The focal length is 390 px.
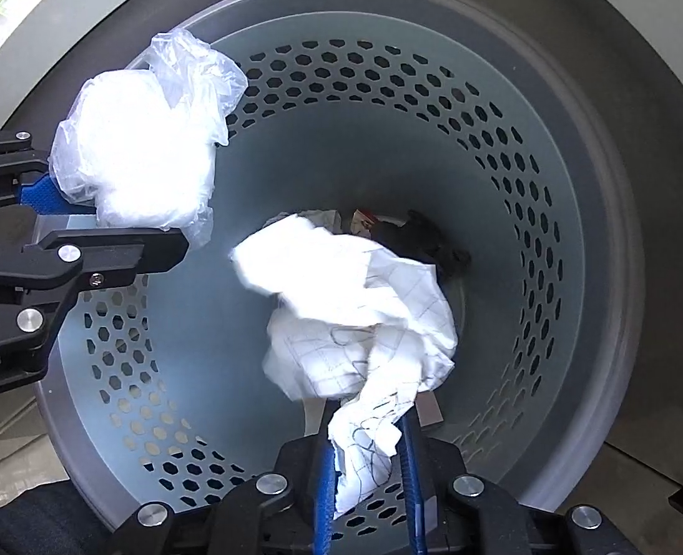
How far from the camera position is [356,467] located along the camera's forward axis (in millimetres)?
92

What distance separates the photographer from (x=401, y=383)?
98 millimetres

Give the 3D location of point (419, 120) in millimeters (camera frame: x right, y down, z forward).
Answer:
(42, -89, 199)

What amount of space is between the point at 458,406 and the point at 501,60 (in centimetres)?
19.4

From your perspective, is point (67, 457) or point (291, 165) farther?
point (291, 165)

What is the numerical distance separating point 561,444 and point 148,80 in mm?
179

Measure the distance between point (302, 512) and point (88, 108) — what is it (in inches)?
5.08

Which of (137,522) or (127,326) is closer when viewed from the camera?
(137,522)

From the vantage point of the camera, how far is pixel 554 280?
0.473ft

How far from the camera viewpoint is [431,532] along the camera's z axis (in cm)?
6.1

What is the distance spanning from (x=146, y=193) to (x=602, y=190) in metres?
0.143

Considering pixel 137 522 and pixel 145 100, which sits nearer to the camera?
pixel 137 522

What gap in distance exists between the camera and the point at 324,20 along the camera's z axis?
14.9cm

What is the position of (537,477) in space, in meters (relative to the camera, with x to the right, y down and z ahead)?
(0.057, 0.057, 0.089)

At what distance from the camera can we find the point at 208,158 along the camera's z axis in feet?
0.411

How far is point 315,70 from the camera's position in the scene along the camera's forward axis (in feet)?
0.607

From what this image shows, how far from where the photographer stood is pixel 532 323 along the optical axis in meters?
0.168

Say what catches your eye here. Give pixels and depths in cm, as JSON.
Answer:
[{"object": "crumpled white paper", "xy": [361, 309], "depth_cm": 10.0}]
